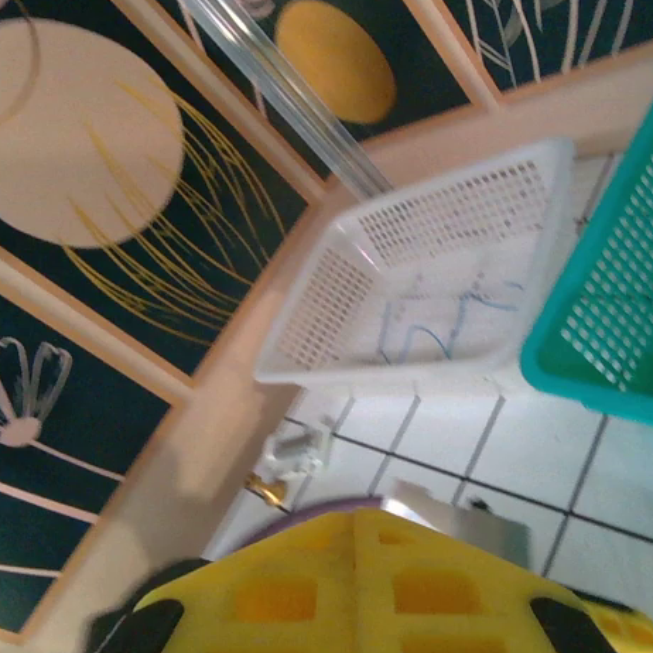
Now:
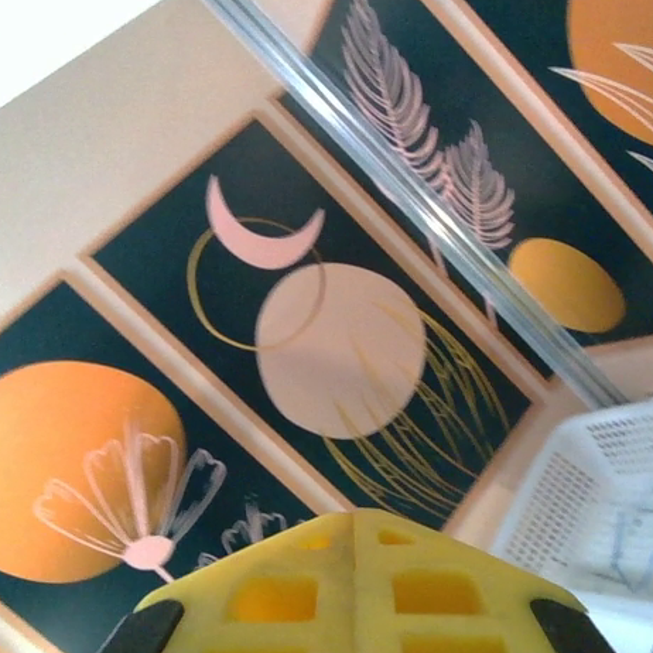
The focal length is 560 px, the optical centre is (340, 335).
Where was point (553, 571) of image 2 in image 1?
[326, 365]
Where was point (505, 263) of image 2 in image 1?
[271, 38]
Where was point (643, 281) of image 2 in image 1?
[411, 53]
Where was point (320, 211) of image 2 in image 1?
out of view
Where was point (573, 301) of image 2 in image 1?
[345, 84]
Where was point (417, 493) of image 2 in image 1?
[186, 305]
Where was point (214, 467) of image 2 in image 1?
out of view
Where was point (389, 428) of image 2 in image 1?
[146, 234]
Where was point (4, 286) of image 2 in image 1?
out of view
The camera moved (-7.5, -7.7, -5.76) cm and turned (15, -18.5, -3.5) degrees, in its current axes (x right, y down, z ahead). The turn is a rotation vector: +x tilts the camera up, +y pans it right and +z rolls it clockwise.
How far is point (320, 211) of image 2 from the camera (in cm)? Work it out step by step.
Same point in image 1: out of view, so can't triangulate
Depth ≈ 81.6 cm
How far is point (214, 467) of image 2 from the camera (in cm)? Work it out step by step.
Same point in image 1: out of view, so can't triangulate
Depth ≈ 71.9 cm
